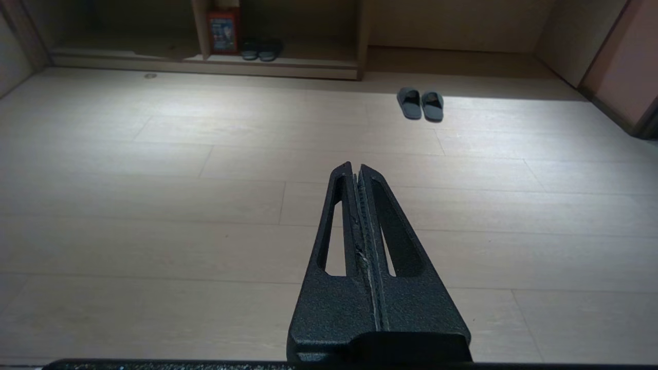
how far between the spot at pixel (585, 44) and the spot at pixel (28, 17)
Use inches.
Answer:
108.8
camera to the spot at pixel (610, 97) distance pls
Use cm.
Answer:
157.1
